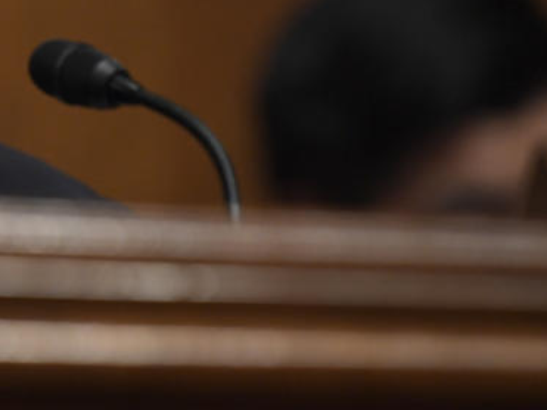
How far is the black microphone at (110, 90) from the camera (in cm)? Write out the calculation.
Edges: (30, 54), (239, 193)
Real size across the line of sight ≈ 9.8 cm
Apparent size = √((239 − 30)² + (193 − 54)²) = 251 px
Focal length ≈ 8610 px
Depth = focal length × real size / apparent size = 8610 × 9.8 / 251 = 336.2 cm
